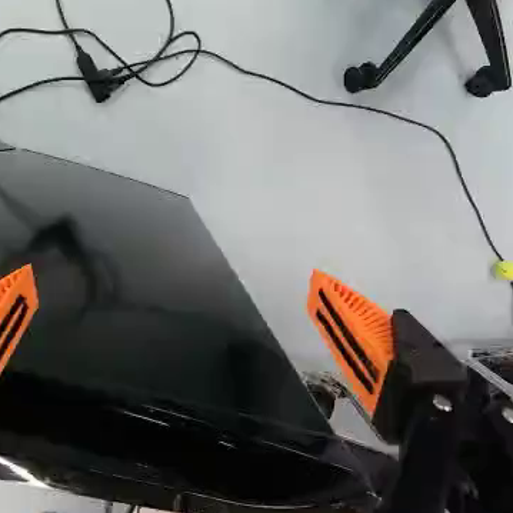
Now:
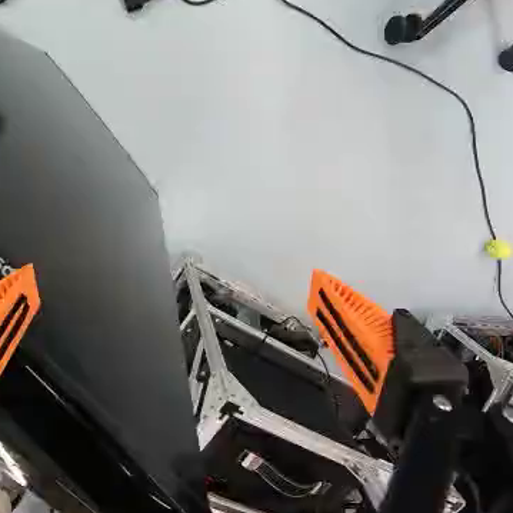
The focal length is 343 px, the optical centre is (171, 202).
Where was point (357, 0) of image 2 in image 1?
[312, 58]
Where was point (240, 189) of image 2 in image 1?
[230, 248]
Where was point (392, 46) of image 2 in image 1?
[354, 94]
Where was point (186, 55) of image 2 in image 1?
[157, 132]
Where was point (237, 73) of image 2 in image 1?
[208, 141]
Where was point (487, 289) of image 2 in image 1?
[506, 313]
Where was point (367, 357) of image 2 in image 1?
on the gripper
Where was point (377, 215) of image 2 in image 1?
[373, 254]
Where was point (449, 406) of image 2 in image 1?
on the gripper
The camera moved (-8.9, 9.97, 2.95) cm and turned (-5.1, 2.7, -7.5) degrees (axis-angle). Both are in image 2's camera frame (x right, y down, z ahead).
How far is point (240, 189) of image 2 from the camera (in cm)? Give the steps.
In image 1: (230, 248)
Lens distortion: small
Without the rotation = (230, 248) rotated by (5.1, -2.7, 7.5) degrees = (209, 223)
Disparity in y = 223 - 189 = 34 px
Pixels from centre = 223 - 202 = 21 px
Depth = (focal length * move down - pixels from centre * move ahead) / disparity = (343 * 9.97 - 21 * 2.95) / 34 = (3419.71 - 61.95) / 34 = 3357.76 / 34 = 98.8 cm
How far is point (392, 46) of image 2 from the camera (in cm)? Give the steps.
In image 1: (354, 94)
Lens distortion: small
Without the rotation = (354, 94) rotated by (5.1, -2.7, 7.5) degrees = (353, 87)
Disparity in y = 87 - 46 = 41 px
Pixels from centre = 87 - 202 = -115 px
Depth = (focal length * move down - pixels from centre * move ahead) / disparity = (343 * 9.97 - (-115) * 2.95) / 41 = (3419.71 - (-339.25)) / 41 = 3758.96 / 41 = 91.7 cm
